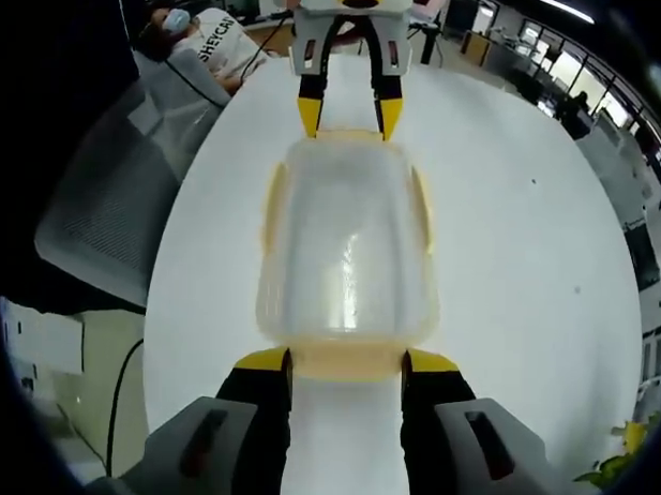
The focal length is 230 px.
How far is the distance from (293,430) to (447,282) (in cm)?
20.7

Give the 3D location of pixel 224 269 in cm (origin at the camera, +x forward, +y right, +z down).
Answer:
(21.8, -11.0, 2.2)

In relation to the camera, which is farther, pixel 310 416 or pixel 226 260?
pixel 226 260

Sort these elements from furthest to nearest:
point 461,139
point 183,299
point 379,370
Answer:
1. point 461,139
2. point 183,299
3. point 379,370

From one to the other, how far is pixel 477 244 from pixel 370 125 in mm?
230

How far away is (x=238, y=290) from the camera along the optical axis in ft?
0.683

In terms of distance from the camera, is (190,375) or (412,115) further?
(412,115)

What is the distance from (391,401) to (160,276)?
0.281m

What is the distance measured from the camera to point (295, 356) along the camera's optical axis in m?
0.111

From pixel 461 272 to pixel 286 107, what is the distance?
0.372 metres

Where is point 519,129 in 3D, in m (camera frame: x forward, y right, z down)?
(0.361, 0.464, -0.302)

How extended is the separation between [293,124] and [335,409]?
1.220ft

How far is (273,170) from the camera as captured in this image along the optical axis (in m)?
0.273

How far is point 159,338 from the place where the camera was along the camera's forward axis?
7.26 inches

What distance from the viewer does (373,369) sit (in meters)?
0.110

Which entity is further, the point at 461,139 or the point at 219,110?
the point at 219,110

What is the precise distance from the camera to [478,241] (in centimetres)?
22.7

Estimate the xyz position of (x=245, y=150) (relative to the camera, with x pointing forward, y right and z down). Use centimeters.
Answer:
(29.4, -12.4, -14.1)

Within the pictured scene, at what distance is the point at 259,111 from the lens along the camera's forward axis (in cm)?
34.1

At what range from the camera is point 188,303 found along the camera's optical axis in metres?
0.202

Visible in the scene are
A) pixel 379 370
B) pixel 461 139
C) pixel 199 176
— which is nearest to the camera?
pixel 379 370

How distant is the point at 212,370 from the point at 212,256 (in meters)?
0.119

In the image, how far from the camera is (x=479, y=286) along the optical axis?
0.204 m
